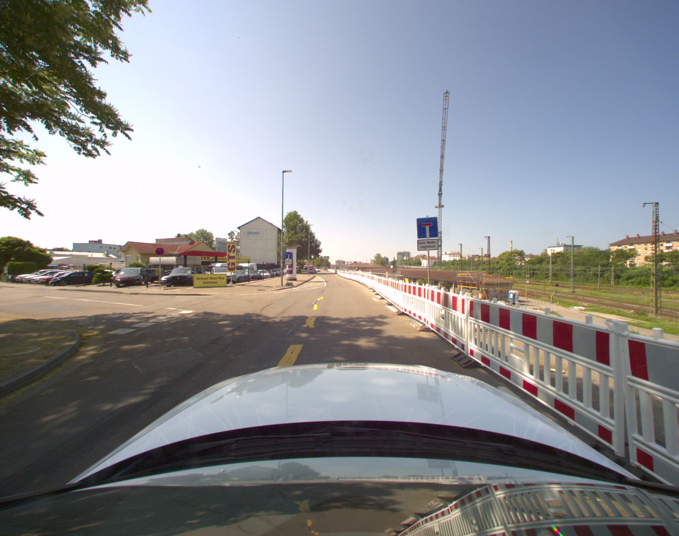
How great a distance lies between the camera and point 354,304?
10.6 m

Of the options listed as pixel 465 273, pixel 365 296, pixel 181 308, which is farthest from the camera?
pixel 465 273

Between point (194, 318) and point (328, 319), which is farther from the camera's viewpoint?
point (194, 318)

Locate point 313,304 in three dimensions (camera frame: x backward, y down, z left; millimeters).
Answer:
(-10939, 1601, 1344)

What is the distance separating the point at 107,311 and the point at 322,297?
8.81 meters

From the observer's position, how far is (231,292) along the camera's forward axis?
18225 millimetres

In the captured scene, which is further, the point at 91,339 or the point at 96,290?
the point at 96,290

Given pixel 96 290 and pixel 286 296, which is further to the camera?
pixel 96 290

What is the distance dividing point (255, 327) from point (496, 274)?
46721 mm

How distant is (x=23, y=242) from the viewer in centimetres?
3726

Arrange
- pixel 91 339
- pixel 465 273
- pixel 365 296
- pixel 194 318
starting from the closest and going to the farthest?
pixel 91 339 → pixel 194 318 → pixel 365 296 → pixel 465 273

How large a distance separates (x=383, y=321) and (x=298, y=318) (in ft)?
8.44

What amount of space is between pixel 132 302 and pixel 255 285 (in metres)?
9.90

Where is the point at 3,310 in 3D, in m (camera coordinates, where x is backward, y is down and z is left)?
(-10.42, 1.77, 13.96)

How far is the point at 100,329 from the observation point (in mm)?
6751

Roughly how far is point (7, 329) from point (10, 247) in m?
49.0

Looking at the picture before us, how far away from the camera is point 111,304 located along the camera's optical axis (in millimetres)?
11564

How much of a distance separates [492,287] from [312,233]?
149ft

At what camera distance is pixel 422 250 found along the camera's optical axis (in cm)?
746

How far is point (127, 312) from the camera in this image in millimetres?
9368

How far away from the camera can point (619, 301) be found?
176 feet

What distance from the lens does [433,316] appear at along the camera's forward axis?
18.7 ft

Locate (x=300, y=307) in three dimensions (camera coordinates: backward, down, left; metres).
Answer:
(-9.96, 1.59, 1.71)
